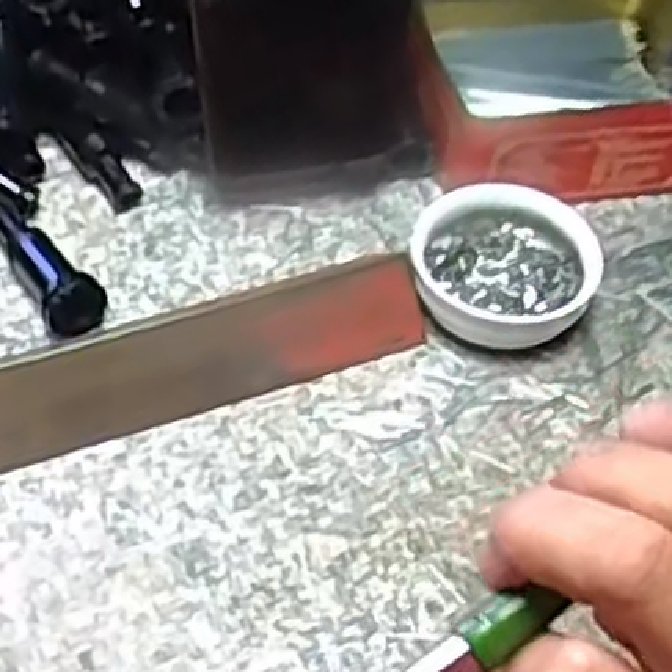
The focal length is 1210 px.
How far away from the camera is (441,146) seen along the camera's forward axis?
0.520m

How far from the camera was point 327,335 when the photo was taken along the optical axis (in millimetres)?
467

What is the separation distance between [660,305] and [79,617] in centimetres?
26.4

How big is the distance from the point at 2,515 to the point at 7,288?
0.106 metres

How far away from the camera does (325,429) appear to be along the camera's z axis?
1.458 ft

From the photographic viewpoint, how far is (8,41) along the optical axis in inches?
19.84

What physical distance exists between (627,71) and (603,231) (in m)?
0.106

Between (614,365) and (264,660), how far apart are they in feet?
0.614

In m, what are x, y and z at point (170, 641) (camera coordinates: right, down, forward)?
(-0.053, 0.098, 0.381)

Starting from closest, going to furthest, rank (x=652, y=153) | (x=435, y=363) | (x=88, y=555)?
(x=88, y=555) → (x=435, y=363) → (x=652, y=153)

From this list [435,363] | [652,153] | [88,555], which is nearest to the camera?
[88,555]

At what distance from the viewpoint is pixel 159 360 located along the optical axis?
0.452m

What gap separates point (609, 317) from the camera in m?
0.492

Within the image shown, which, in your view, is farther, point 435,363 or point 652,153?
point 652,153

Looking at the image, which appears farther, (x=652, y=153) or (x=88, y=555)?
(x=652, y=153)

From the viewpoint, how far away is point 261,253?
50.1 centimetres

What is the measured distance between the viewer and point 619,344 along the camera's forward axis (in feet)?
1.584

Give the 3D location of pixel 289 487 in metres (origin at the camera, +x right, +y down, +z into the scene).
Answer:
(-0.016, 0.054, 0.425)

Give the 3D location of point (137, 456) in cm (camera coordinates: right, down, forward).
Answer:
(-7.1, 4.3, 43.0)

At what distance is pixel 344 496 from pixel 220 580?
55 mm

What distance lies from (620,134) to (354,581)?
9.12 inches

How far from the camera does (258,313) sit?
0.464 meters

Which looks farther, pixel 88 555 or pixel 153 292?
pixel 153 292
